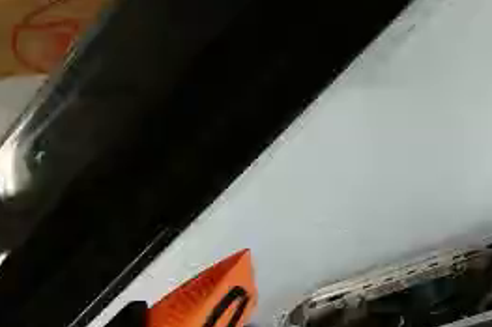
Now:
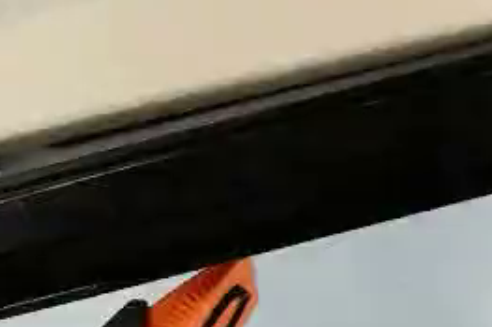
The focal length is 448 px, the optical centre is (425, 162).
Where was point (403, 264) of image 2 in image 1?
[391, 112]
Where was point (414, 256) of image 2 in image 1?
[401, 103]
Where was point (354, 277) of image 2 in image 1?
[345, 132]
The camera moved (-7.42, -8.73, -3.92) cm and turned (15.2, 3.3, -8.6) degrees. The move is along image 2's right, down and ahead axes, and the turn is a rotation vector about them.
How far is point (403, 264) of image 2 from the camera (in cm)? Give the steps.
Match in image 1: (391, 112)
Lens distortion: small
Corrected for the turn = (391, 112) rotated by (-15.2, -3.3, 8.6) degrees = (364, 225)
Shift in x = 364 - 403 = -39 px
Pixels from centre = 364 - 425 = -61 px
Depth = (focal length * move right - pixels from centre * move ahead) / shift = (448 * (-7.42) - (-61) * (-3.92)) / (-39) = (-3324.16 - 239.12) / (-39) = -3563.28 / (-39) = 91.4 cm
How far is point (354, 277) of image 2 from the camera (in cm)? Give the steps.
Match in image 1: (345, 132)
Lens distortion: small
Corrected for the turn = (345, 132) rotated by (-15.2, -3.3, 8.6) degrees = (313, 238)
Shift in x = 313 - 354 = -41 px
Pixels from centre = 313 - 425 = -112 px
Depth = (focal length * move right - pixels from centre * move ahead) / shift = (448 * (-7.42) - (-112) * (-3.92)) / (-41) = (-3324.16 - 439.04) / (-41) = -3763.2 / (-41) = 91.8 cm
